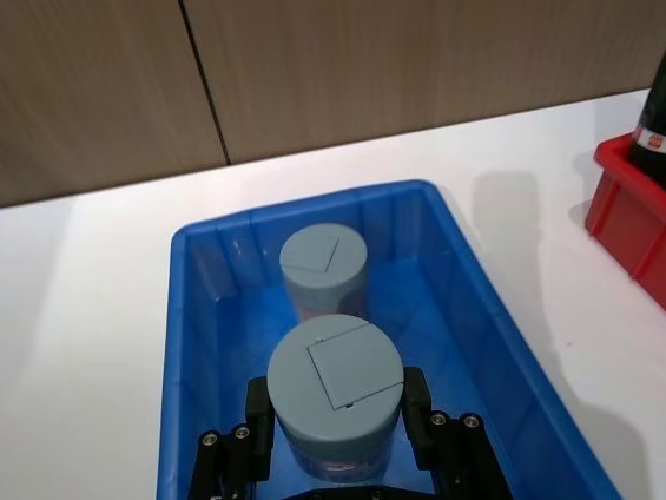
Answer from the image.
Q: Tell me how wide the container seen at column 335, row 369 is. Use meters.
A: 0.047 meters.
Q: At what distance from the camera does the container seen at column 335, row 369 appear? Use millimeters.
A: 171 millimeters.
